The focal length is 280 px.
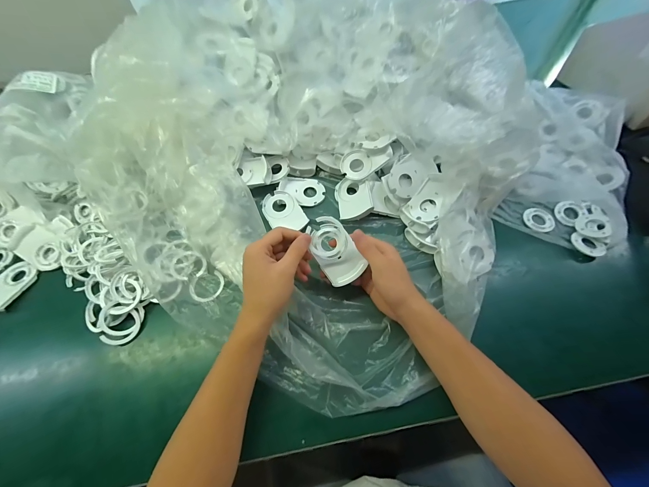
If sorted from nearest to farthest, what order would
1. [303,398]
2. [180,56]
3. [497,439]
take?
[497,439] → [303,398] → [180,56]

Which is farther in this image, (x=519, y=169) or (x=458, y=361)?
(x=519, y=169)

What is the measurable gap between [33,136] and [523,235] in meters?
0.792

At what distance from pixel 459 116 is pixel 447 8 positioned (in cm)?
14.0

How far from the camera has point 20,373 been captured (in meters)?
0.382

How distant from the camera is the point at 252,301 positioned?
0.307 meters

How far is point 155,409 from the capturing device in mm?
342

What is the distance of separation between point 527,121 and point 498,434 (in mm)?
427

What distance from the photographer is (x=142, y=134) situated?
1.348 feet

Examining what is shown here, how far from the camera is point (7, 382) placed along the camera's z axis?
0.377m

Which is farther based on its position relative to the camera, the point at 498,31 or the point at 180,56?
the point at 180,56

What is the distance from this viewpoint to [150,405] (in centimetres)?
34.5

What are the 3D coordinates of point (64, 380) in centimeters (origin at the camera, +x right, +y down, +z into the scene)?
(-34.9, 18.3, 36.8)

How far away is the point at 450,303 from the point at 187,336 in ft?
1.188

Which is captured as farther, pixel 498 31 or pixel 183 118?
pixel 183 118

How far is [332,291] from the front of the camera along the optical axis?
0.400m

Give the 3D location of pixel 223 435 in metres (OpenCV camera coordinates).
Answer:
(-0.101, 0.191, 0.273)

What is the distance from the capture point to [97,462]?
32.4cm

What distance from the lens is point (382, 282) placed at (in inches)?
13.04

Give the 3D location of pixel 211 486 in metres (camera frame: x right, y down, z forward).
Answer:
(-0.107, 0.229, 0.259)

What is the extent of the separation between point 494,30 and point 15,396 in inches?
31.47

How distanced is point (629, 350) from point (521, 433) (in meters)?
0.237

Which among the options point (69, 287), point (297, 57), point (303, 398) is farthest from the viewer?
point (297, 57)
